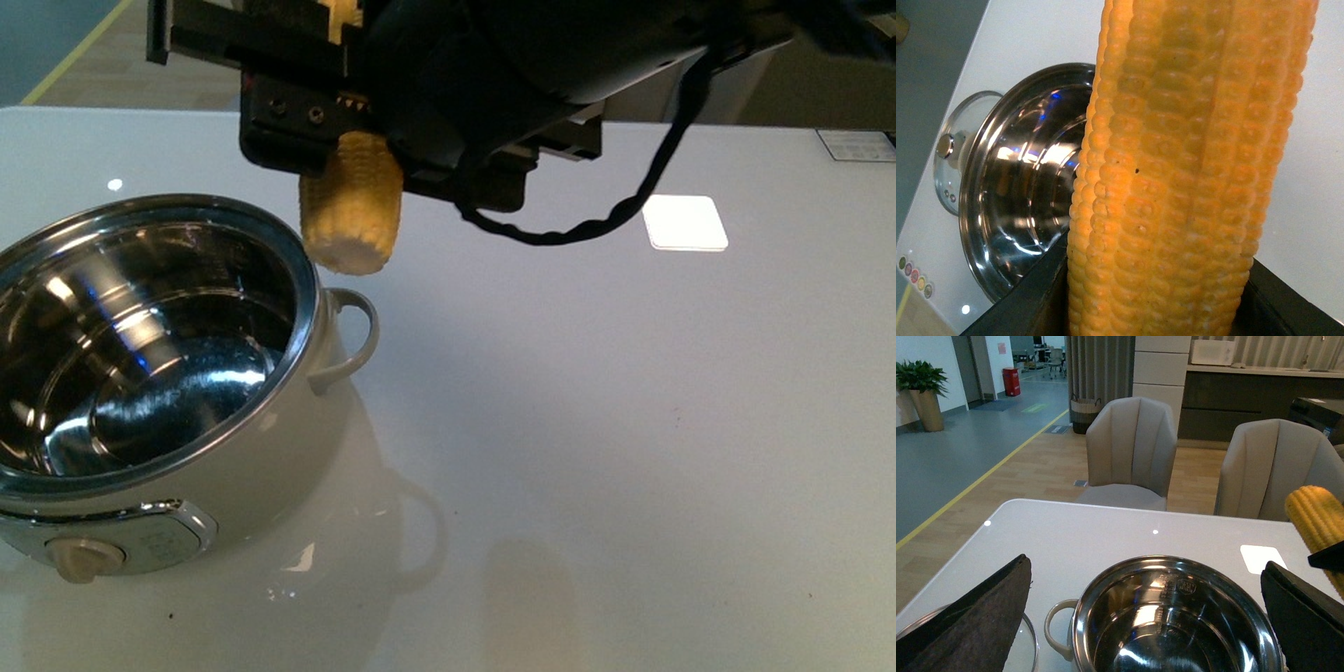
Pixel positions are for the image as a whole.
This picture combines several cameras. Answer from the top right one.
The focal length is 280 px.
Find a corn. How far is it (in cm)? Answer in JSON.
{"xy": [1177, 176], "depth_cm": 5.9}
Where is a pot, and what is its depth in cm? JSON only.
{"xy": [1016, 188], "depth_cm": 35.3}
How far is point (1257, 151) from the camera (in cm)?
6.0
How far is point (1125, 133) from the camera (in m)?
0.062
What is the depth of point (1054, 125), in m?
0.346
